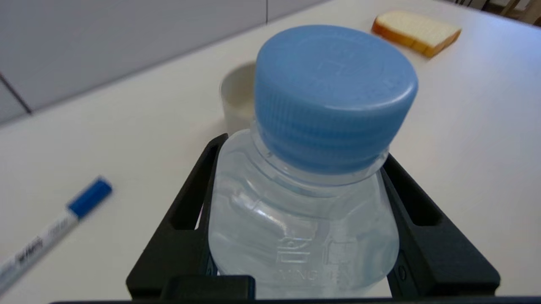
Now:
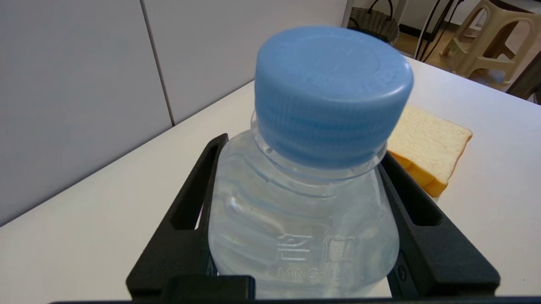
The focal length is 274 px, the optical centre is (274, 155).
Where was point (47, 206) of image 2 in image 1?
[204, 51]
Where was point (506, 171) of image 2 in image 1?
[482, 56]
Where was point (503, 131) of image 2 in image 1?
[489, 39]
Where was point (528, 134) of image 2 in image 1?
[507, 41]
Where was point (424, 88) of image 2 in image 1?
[436, 16]
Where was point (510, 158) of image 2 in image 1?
[487, 51]
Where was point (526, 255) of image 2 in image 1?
[478, 87]
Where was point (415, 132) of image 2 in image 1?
[420, 29]
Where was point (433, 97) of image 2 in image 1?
[441, 21]
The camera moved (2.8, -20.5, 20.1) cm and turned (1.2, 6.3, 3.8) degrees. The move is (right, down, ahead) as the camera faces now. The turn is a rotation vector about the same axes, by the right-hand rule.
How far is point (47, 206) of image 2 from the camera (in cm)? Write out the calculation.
Same point in image 1: (204, 51)
Lens distortion: small
Without the rotation = (204, 51) rotated by (-1.2, -6.3, -3.8) degrees = (165, 60)
Parallax in y = 60 - 206 = -146 px
Pixels from centre = 60 - 155 = -95 px
Depth = (focal length * move down - pixels from centre * move ahead) / parallax = (274 * (-20.5) - (-95) * 20.1) / (-146) = (-5617 - (-1909.5)) / (-146) = -3707.5 / (-146) = 25.4 cm
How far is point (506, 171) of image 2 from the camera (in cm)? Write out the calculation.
Same point in image 1: (482, 56)
Lens distortion: small
Without the rotation = (482, 56) rotated by (-1.2, -6.3, -3.8) degrees = (431, 58)
Parallax in y = 58 - 171 = -113 px
Pixels from centre = 58 - 155 = -97 px
Depth = (focal length * move down - pixels from centre * move ahead) / parallax = (274 * (-20.5) - (-97) * 20.1) / (-113) = (-5617 - (-1949.7)) / (-113) = -3667.3 / (-113) = 32.5 cm
